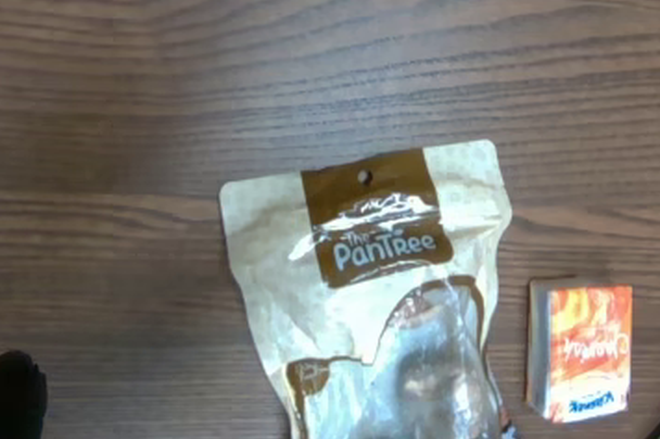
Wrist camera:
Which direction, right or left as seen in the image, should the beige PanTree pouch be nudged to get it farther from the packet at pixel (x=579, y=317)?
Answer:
left
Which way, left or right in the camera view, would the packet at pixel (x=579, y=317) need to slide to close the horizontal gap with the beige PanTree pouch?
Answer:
left
